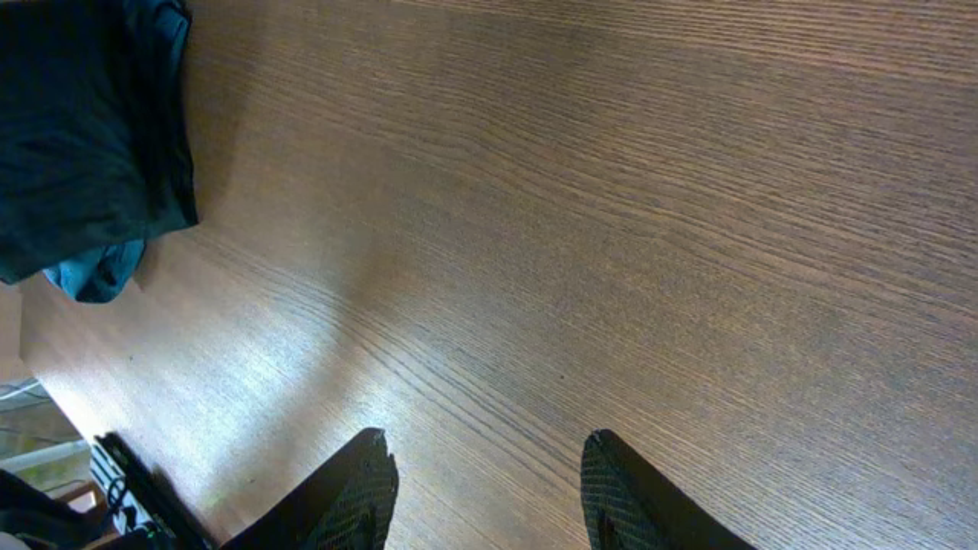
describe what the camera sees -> A mostly bare brown wood-grain tabletop with dark folded fabric at the upper left, a black object with cords at the lower left, and two dark gripper fingers at the bottom.
Could you tell me how far to the left or right the point at x=330, y=330 is from the fingers? -> It comes to 5.3 inches to the left.
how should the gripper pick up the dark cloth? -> Pinch a raised fold or loose edge of the fabric and lift it slowly.
Quick check: fingertips to the point at x=330, y=330, along the approach axis, how far? -> Approx. 11.6 inches.
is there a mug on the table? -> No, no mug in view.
